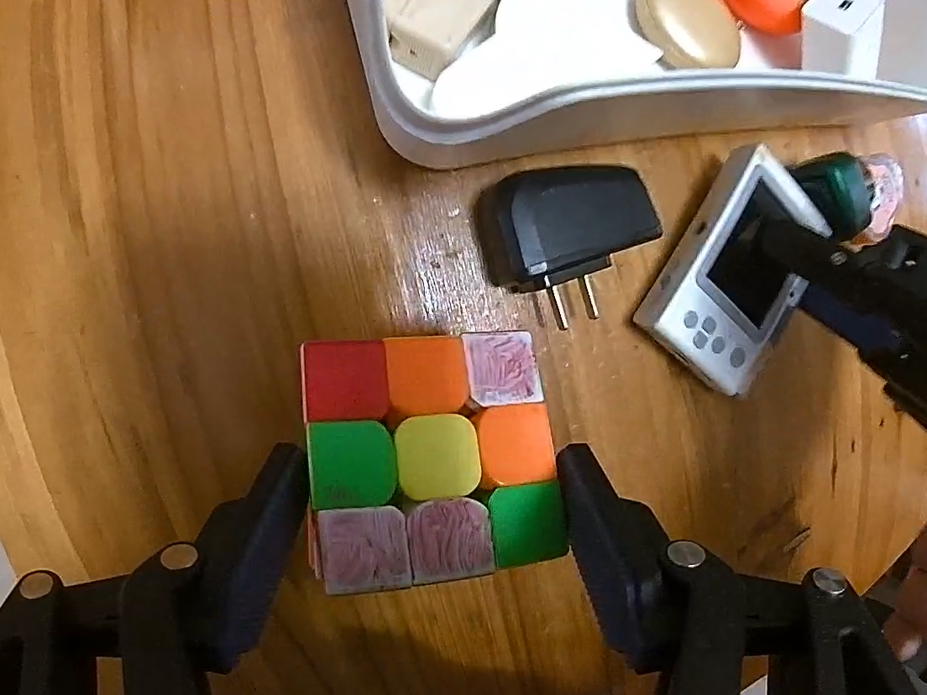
Question: Moving rightward in the image from the white gadget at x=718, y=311, is the gripper heading toward or away from the multicoloured puzzle cube at x=428, y=436?
Answer: Away from.

Question: Moving straight at a fixed speed, which of the white gadget or the multicoloured puzzle cube at x=428, y=436 would take the camera fewer seconds to touch?
Answer: The multicoloured puzzle cube.

Question: If the picture were reflected across its vertical centre line, is the white gadget then to the left or right of the multicoloured puzzle cube at x=428, y=436?
Answer: Left.

Question: If y counts upward from the bottom of the image, does max(y of the white gadget, y of the multicoloured puzzle cube at x=428, y=436) equal the y of the white gadget?
Answer: Yes.

Question: If the multicoloured puzzle cube at x=428, y=436 and the white gadget were towed in a line straight toward the camera, would the white gadget be in front?
Answer: No.

